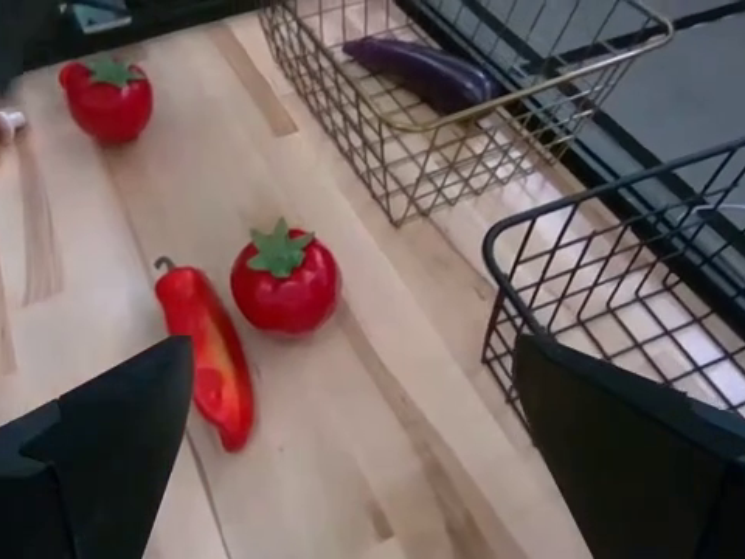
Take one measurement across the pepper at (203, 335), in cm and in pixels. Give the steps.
Actual size ≈ 12.1 cm
Edge pixels: (178, 267), (244, 445)
Apparent size = √((244 - 178)² + (445 - 267)²) = 190 px
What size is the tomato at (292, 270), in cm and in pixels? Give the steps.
Actual size ≈ 6.7 cm
Edge pixels: (262, 330), (311, 233)
Apparent size = √((311 - 262)² + (330 - 233)²) = 109 px
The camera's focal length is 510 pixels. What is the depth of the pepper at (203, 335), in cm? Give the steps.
Distance from the camera = focal length × actual size / apparent size = 510 × 12.1 / 190 = 32.5 cm
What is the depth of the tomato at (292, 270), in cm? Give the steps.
Distance from the camera = focal length × actual size / apparent size = 510 × 6.7 / 109 = 31.3 cm
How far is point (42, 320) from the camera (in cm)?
35.1
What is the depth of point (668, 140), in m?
1.692
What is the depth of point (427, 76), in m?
0.451
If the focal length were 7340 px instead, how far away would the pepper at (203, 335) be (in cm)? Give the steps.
Distance from the camera = focal length × actual size / apparent size = 7340 × 12.1 / 190 = 467.4 cm
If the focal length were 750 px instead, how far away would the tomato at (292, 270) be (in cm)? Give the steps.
Distance from the camera = focal length × actual size / apparent size = 750 × 6.7 / 109 = 46.1 cm
